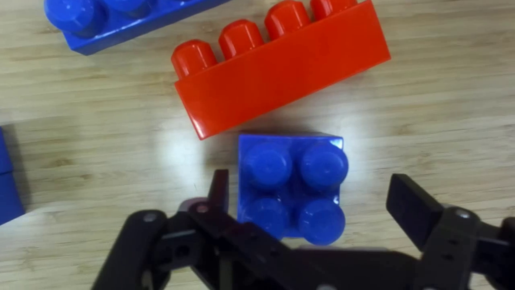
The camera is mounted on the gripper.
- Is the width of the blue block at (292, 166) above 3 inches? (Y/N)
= N
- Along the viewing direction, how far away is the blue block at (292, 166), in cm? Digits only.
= 16.2
